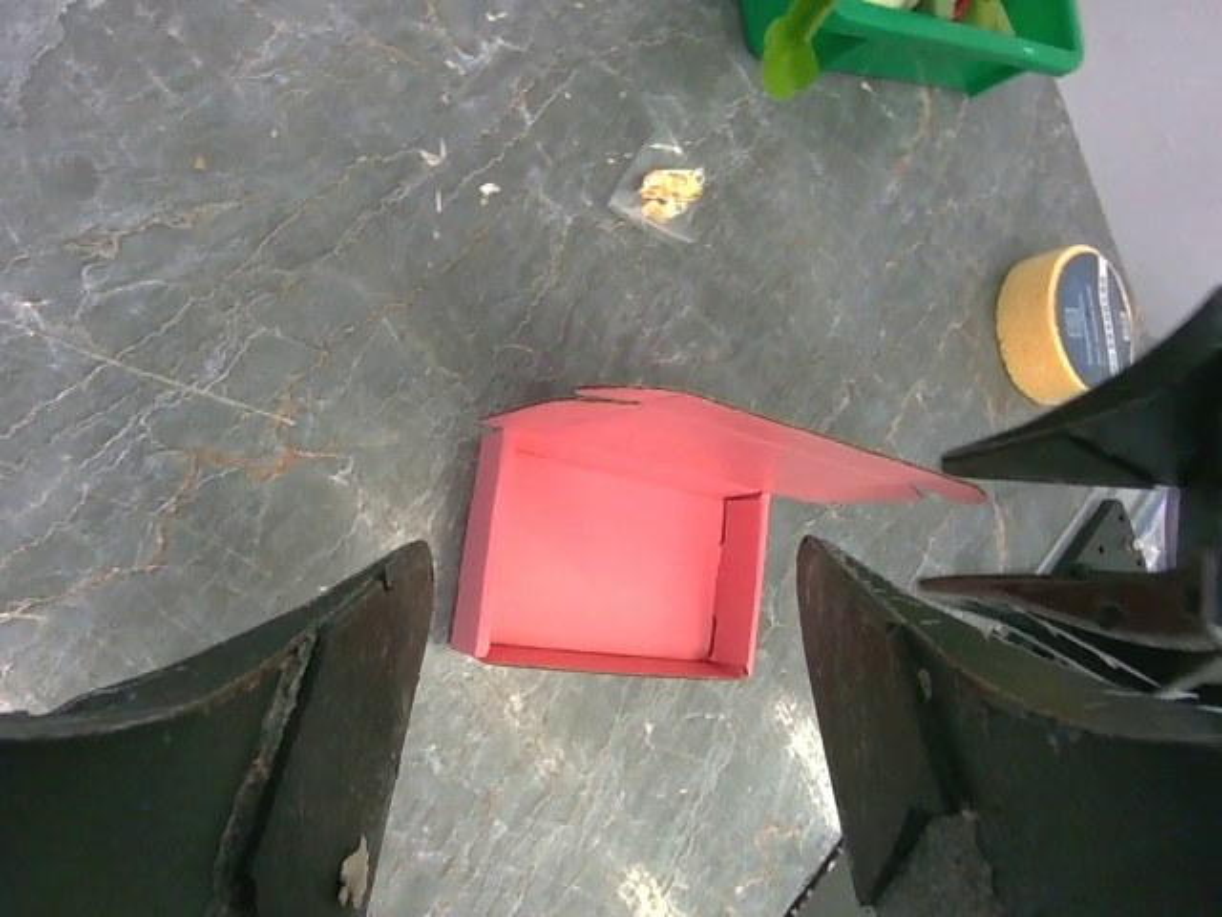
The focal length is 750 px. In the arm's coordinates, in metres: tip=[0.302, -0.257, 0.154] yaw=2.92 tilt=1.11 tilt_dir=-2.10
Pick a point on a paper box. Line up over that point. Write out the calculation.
Paper box: at (617, 526)
Going straight down, the gripper lands at: (410, 567)
Gap right in the picture ≈ 0.087 m
Gap up in the picture ≈ 0.018 m
Picture right, in the arm's axes = (cos(yaw), sin(yaw)) = (cos(2.92), sin(2.92)) = (-0.976, 0.220)
Picture up, in the arm's axes = (-sin(yaw), cos(yaw)) = (-0.220, -0.976)
Move = gap right · picture right + gap up · picture up = 0.087 · (-0.976, 0.220) + 0.018 · (-0.220, -0.976) = (-0.089, 0.002) m
Target = tip + move = (0.302, -0.257) + (-0.089, 0.002) = (0.213, -0.255) m
Length of the move = √((-0.089)² + 0.002²) = 0.089 m
Lined up already (within 0.02 m)? 0.089 ≥ 0.02, so no
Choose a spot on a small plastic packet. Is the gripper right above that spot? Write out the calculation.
Small plastic packet: at (659, 190)
Going straight down, the gripper lands at: (410, 567)
Gap right in the picture ≈ 0.104 m
Gap up in the picture ≈ 0.170 m
Picture right, in the arm's axes = (cos(yaw), sin(yaw)) = (cos(2.92), sin(2.92)) = (-0.976, 0.220)
Picture up, in the arm's axes = (-sin(yaw), cos(yaw)) = (-0.220, -0.976)
Move = gap right · picture right + gap up · picture up = 0.104 · (-0.976, 0.220) + 0.170 · (-0.220, -0.976) = (-0.139, -0.143) m
Target = tip + move = (0.302, -0.257) + (-0.139, -0.143) = (0.163, -0.400) m
Length of the move = √((-0.139)² + (-0.143)²) = 0.199 m
Lined up (within 0.02 m)? 0.199 ≥ 0.02, so no
